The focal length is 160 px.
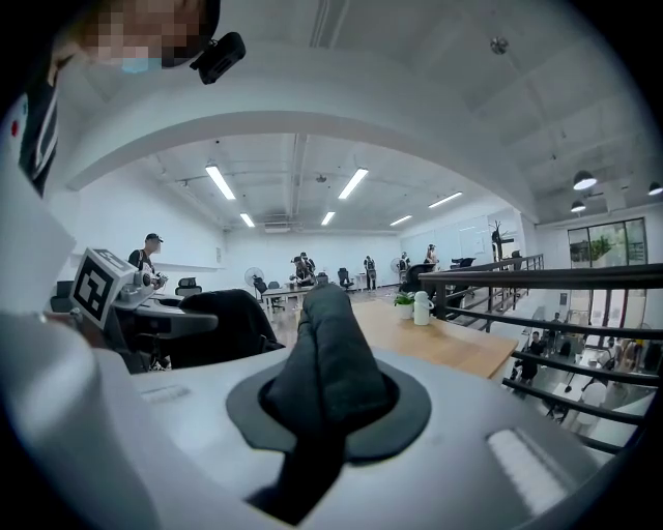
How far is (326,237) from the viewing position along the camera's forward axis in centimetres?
608.7

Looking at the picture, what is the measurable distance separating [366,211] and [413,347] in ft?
20.398

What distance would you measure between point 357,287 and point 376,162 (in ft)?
15.109

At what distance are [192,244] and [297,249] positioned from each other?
3528 millimetres

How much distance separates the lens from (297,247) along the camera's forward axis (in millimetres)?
5913

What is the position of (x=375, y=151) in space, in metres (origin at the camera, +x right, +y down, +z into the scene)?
(0.936, -2.466, 2.913)

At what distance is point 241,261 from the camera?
5.518m

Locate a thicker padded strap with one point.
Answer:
(326, 362)

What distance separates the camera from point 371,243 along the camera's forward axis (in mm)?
6428

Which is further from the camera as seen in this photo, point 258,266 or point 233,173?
point 258,266

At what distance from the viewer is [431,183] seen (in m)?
4.123

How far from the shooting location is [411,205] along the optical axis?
5.745 meters

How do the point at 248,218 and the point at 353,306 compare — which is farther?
the point at 248,218

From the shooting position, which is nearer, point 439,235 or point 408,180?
point 408,180

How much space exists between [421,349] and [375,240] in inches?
246.24

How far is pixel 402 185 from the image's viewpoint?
163.27 inches

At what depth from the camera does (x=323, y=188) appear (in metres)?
4.327

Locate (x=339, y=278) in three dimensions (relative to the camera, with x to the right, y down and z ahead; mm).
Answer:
(271, 560, 6179)
